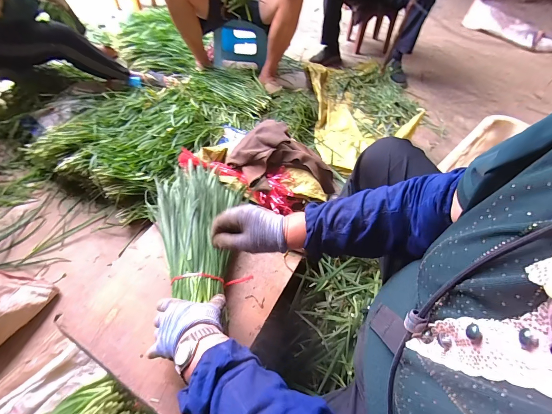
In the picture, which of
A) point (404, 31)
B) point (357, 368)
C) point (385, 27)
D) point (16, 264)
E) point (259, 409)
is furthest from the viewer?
point (385, 27)

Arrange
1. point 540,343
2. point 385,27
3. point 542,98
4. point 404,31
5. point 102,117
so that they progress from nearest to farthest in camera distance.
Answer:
point 540,343, point 102,117, point 404,31, point 542,98, point 385,27

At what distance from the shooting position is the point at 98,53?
1189 millimetres

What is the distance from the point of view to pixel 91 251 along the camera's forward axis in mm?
903

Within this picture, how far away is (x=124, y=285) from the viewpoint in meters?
0.583

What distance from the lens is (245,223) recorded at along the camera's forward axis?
440 millimetres

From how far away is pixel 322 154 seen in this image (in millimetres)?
1183

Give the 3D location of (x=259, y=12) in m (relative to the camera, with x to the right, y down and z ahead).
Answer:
(-0.077, -0.917, 1.299)

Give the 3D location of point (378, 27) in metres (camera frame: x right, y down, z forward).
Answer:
(0.750, -1.313, 2.009)

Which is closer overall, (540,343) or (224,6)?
(540,343)

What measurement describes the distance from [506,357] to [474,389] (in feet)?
0.097

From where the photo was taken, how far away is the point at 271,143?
0.754 meters

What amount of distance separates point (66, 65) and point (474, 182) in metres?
1.662

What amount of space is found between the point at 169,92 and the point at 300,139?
0.644m

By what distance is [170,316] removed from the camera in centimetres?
42.7

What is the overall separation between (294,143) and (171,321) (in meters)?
0.569

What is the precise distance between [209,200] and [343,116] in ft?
3.211

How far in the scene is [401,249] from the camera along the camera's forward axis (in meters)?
0.400

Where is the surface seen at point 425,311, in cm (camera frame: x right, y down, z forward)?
(13.4, 9.4, 24.6)

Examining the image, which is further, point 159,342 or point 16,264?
point 16,264

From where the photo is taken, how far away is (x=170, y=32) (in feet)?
5.324

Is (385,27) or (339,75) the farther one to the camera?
(385,27)

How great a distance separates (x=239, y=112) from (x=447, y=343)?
4.099 feet
